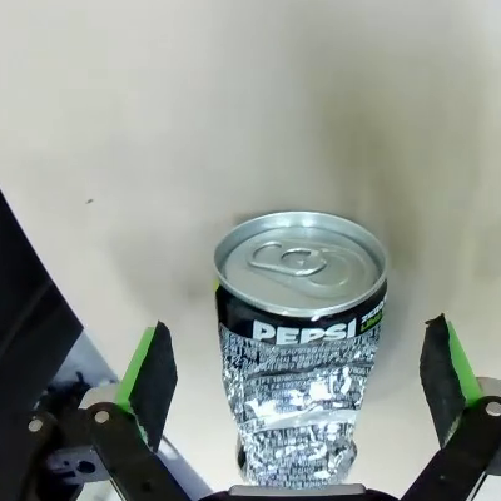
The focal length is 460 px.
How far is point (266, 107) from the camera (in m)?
0.14
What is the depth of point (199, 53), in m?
0.13
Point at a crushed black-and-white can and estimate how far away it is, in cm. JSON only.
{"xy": [299, 347], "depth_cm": 11.8}
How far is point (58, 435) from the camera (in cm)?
9.1
